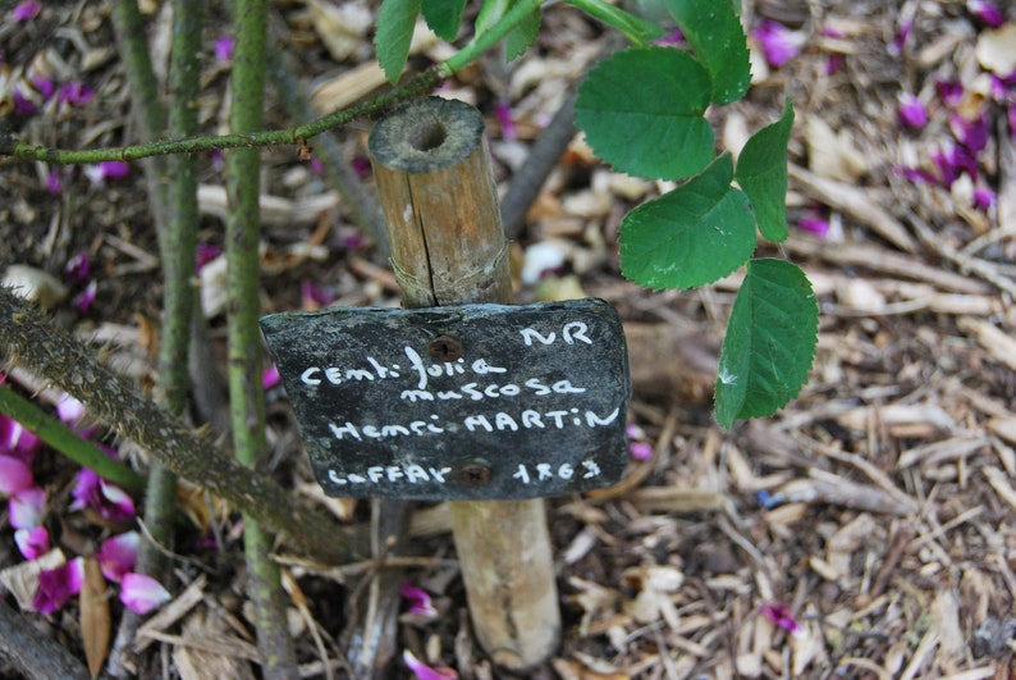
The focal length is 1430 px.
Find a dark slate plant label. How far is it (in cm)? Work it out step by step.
Position in the image: (458, 397)
Edges: (287, 392), (625, 405)
Apparent size = √((625 − 287)² + (405 − 392)²) = 338 px
Actual size ≈ 11.6 cm
Distance = focal length × actual size ÷ apparent size = 1430 × 11.6 ÷ 338 = 49.1 cm
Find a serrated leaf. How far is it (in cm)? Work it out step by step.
Position in the image: (767, 342)
Edges: (728, 427), (790, 263)
Apparent size = √((790 − 728)² + (427 − 263)²) = 175 px
Actual size ≈ 5.5 cm
Distance = focal length × actual size ÷ apparent size = 1430 × 5.5 ÷ 175 = 44.9 cm
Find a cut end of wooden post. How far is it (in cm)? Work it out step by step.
Position in the image: (426, 136)
Edges: (369, 147), (483, 123)
Apparent size = √((483 − 369)² + (147 − 123)²) = 116 px
Actual size ≈ 3.6 cm
Distance = focal length × actual size ÷ apparent size = 1430 × 3.6 ÷ 116 = 44.4 cm
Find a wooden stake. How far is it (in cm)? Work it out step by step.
Position in the image: (458, 274)
Edges: (420, 101), (527, 666)
Apparent size = √((527 − 420)² + (666 − 101)²) = 575 px
Actual size ≈ 18.8 cm
Distance = focal length × actual size ÷ apparent size = 1430 × 18.8 ÷ 575 = 46.8 cm
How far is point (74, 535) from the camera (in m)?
0.650
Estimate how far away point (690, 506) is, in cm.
70.0
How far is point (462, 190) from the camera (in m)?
0.446
